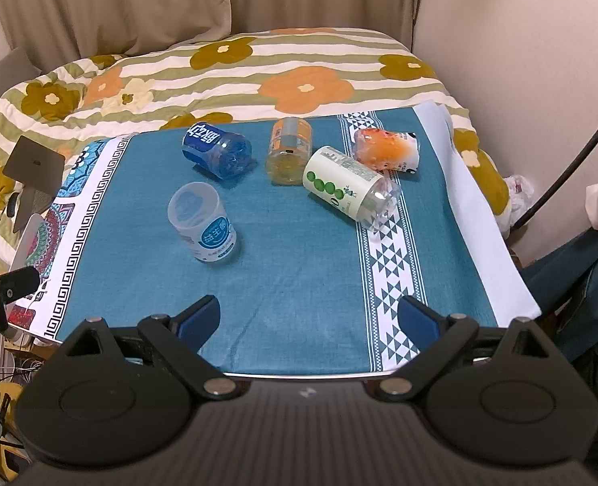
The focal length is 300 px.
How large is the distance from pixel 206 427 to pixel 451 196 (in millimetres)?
370

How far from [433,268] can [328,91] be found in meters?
0.700

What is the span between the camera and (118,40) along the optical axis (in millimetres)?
1136

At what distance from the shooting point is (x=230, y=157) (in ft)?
1.241

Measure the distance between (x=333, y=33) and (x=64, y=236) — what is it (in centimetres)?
126.0

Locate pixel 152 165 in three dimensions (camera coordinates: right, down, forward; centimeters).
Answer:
(-24.1, -12.5, 44.1)

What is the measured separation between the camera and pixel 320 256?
34.5 cm

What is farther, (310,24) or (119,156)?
(310,24)

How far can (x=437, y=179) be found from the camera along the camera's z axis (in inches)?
15.52

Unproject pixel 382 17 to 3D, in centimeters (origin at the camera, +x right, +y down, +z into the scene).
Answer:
(41.9, -114.0, 116.4)

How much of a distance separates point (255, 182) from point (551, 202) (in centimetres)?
78.6

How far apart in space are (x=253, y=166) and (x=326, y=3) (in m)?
1.270

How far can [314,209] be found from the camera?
37.9 cm

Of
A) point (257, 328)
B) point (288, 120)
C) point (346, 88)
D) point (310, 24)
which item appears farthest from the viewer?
point (310, 24)

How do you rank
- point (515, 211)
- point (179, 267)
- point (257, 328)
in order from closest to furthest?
point (257, 328) → point (179, 267) → point (515, 211)

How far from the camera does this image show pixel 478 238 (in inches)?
11.38

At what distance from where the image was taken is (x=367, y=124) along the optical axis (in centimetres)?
46.3

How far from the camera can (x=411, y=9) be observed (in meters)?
1.031

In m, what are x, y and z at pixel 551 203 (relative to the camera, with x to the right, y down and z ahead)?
(0.699, -0.101, 0.607)

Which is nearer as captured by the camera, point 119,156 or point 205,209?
point 205,209

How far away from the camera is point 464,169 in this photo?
330mm

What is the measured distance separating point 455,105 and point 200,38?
1146 mm

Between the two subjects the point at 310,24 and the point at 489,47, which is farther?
the point at 310,24
